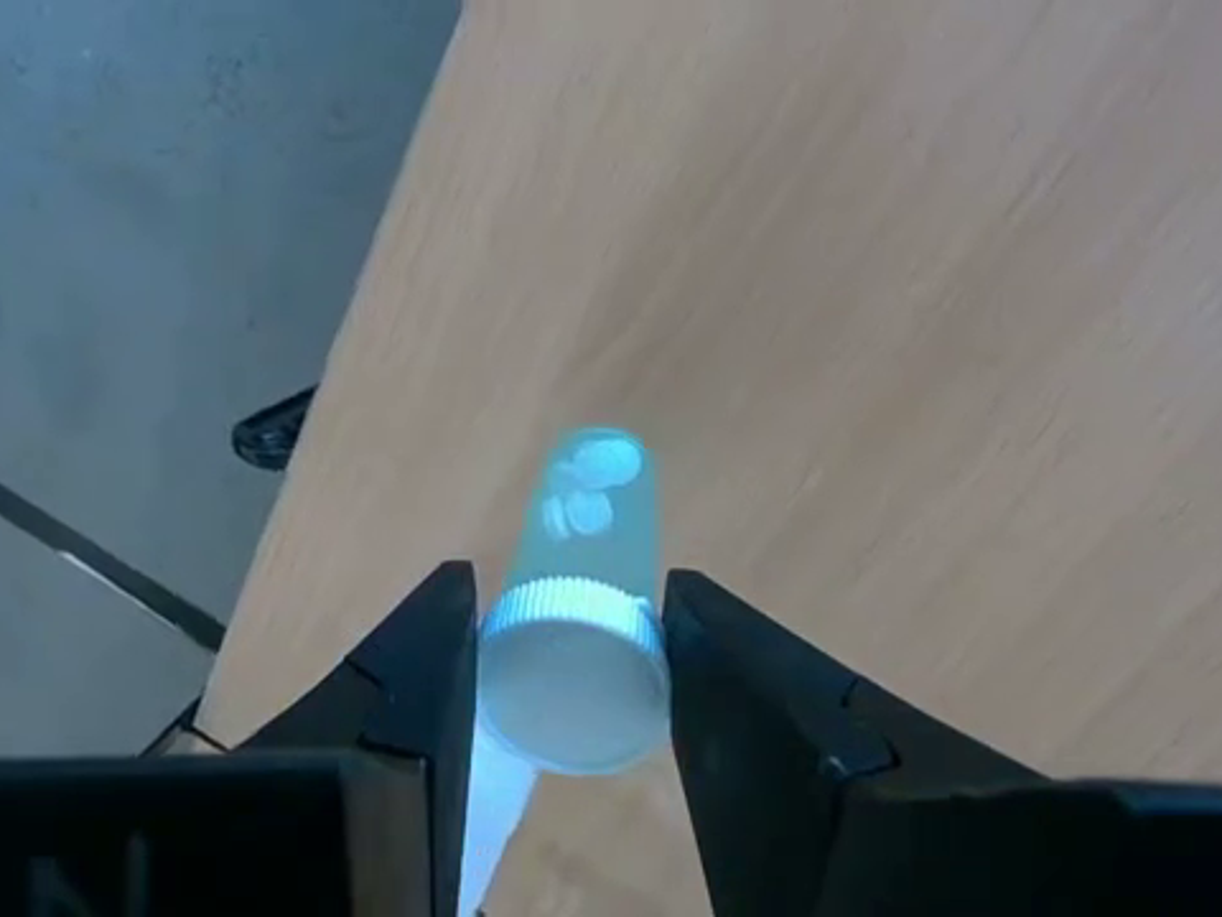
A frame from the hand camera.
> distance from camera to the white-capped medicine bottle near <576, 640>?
It's 9.2 centimetres away.
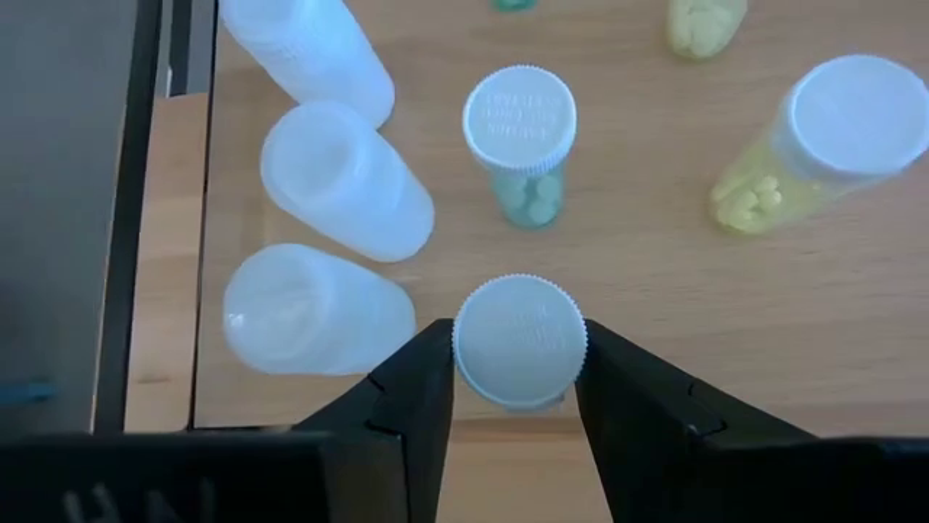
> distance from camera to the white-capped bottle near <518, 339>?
It's 9.4 centimetres away.
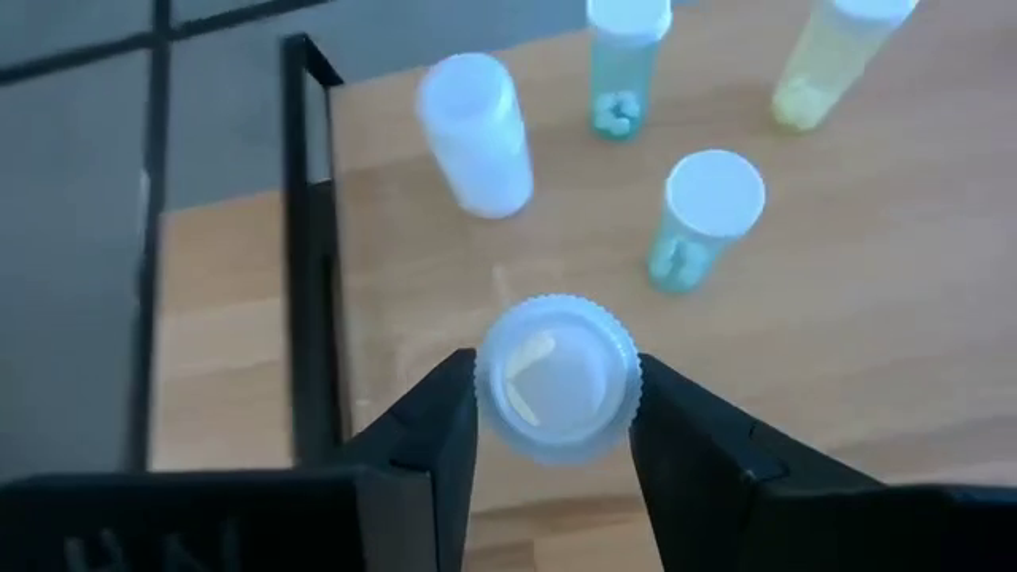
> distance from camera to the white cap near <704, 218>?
It's 13.9 centimetres away.
